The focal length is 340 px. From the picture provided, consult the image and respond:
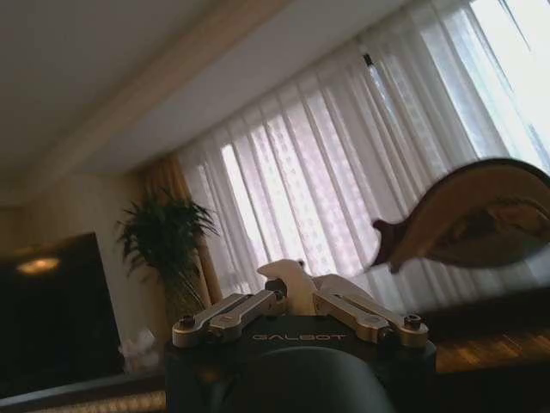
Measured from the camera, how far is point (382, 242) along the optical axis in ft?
6.132

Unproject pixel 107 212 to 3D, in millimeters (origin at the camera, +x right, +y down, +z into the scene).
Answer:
(-1508, 26, 3090)

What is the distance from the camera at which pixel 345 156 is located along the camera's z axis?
2.598 m

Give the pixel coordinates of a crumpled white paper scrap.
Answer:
(288, 283)

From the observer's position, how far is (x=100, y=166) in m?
2.991

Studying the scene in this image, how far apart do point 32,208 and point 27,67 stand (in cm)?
171.9

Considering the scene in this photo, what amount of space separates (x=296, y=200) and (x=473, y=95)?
1.438 meters

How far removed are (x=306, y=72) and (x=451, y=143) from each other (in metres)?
1.260

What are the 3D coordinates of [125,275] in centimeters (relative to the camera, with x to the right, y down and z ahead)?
(-131.5, 59.9, 301.3)

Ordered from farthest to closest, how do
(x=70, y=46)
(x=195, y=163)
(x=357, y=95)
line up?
(x=195, y=163)
(x=357, y=95)
(x=70, y=46)

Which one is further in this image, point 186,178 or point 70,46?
point 186,178

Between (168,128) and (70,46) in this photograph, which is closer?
(70,46)

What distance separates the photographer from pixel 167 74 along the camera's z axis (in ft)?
7.540

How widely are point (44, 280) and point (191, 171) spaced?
1.560 m

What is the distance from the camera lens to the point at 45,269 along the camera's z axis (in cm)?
249.5

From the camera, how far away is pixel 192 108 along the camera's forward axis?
2601 mm

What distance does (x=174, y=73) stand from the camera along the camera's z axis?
7.451 feet

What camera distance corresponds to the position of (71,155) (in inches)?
110.99
